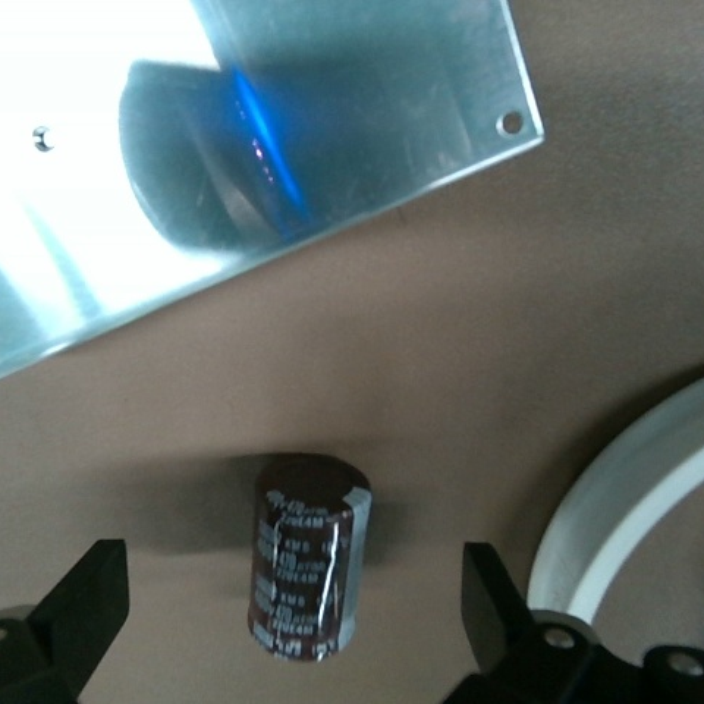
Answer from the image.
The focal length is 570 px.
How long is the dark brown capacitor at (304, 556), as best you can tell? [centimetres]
Approx. 5.3 centimetres

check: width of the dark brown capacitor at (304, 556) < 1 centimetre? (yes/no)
No

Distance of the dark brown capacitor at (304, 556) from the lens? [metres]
Approx. 0.138 metres

